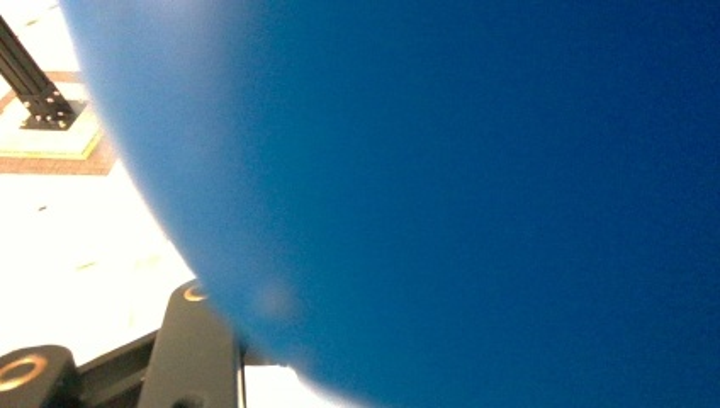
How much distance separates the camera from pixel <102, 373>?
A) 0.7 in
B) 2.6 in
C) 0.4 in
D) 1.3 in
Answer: B
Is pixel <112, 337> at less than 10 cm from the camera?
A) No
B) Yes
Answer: A
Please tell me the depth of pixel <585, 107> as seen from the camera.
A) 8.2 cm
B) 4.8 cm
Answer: B
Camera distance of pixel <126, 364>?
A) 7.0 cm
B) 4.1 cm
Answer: A
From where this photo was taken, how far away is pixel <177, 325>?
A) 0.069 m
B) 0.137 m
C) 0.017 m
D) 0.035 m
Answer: A
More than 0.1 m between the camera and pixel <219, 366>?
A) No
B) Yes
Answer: A
